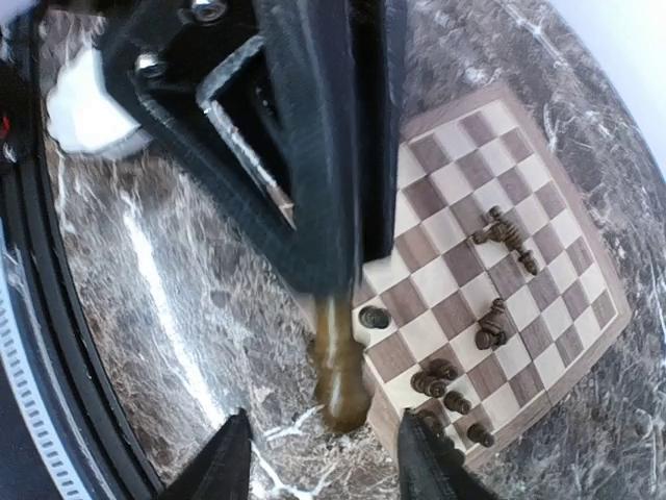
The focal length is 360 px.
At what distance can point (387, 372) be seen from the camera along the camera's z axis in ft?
0.838

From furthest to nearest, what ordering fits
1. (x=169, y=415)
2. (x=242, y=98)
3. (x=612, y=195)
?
1. (x=612, y=195)
2. (x=169, y=415)
3. (x=242, y=98)

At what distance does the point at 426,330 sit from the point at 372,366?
50 mm

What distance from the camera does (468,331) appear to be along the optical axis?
0.263m

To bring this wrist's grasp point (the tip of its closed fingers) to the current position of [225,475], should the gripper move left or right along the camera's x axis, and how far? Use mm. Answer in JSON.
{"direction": "left", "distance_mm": 22}

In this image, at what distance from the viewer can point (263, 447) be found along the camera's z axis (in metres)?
0.263

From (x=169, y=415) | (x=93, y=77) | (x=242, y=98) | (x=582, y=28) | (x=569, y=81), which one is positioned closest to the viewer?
(x=242, y=98)

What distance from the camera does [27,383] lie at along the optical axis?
0.250 m

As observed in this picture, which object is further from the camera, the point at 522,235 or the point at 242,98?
the point at 522,235

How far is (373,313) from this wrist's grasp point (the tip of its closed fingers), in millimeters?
156

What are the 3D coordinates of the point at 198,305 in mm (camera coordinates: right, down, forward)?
(-103, 45, 280)

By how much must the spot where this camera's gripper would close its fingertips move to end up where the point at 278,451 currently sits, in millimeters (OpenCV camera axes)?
(-37, 114, 169)

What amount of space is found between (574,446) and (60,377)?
1.707 ft

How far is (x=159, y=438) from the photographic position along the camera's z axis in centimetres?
25.7

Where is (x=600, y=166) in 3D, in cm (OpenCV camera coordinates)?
(33.3, -10.1, 32.9)

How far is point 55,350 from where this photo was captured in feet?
0.861

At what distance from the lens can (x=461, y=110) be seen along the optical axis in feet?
0.975

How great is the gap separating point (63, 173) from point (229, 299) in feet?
0.726

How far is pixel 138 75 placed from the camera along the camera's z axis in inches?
2.58

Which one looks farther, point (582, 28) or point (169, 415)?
point (582, 28)

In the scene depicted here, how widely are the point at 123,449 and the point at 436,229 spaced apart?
334mm

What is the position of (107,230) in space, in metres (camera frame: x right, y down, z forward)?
(-0.196, -0.018, 0.285)

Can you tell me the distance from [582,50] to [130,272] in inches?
24.69

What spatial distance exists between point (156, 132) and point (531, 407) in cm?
32.8

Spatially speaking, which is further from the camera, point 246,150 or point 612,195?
point 612,195

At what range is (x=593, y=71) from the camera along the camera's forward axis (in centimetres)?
35.7

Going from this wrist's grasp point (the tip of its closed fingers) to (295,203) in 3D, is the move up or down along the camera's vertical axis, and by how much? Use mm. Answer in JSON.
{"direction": "up", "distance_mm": 60}
